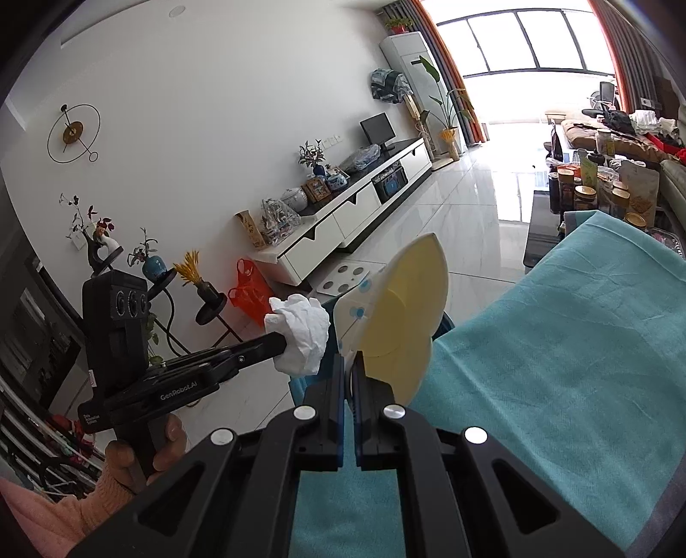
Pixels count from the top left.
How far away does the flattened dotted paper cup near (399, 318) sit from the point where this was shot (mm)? Maybe 129 millimetres.
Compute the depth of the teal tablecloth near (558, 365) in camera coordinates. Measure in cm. It's about 13.4 centimetres away.
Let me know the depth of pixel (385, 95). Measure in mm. The depth is 2163 millimetres.
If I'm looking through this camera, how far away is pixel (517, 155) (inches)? Close to 81.8 inches.
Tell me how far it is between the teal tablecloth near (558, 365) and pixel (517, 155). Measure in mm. Looks like 3016 millimetres.
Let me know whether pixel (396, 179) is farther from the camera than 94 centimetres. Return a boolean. True
